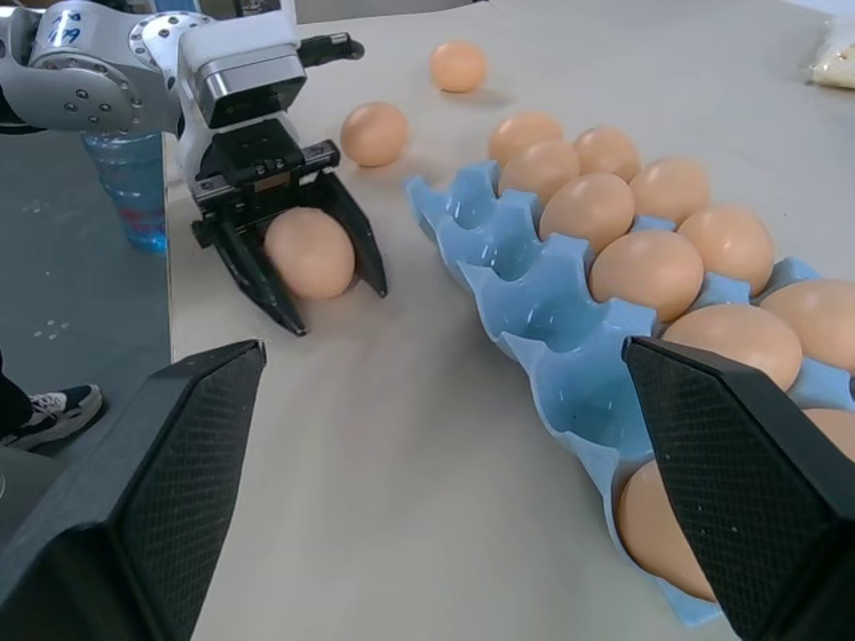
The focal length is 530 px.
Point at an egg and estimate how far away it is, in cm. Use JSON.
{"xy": [651, 267], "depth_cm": 20.6}
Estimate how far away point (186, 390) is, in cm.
7.1
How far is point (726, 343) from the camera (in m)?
0.179
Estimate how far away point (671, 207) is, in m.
0.251
